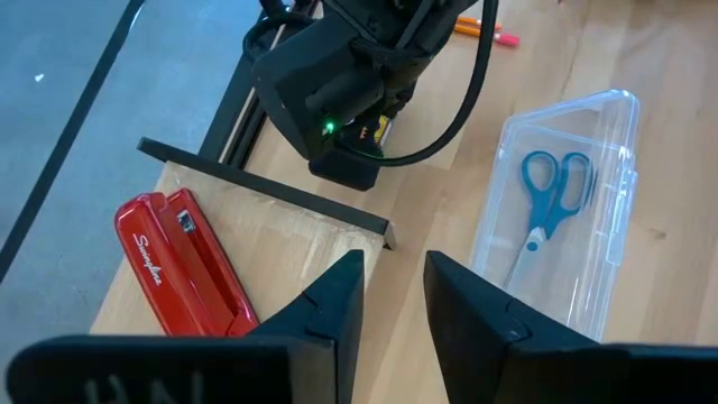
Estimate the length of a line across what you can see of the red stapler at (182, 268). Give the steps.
Real size ≈ 6.2 cm
Edge pixels: (143, 289), (222, 249)
Size in the image = √((222 - 143)² + (289 - 249)²) = 89 px
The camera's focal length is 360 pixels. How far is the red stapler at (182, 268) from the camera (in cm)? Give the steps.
Distance from the camera = focal length · real size / size in the image = 360 · 6.2 / 89 = 25.1 cm
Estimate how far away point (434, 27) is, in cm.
19.7
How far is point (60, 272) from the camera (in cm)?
147.5
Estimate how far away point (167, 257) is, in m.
0.228
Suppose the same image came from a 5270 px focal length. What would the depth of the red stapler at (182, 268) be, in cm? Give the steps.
Distance from the camera = focal length · real size / size in the image = 5270 · 6.2 / 89 = 367.1 cm
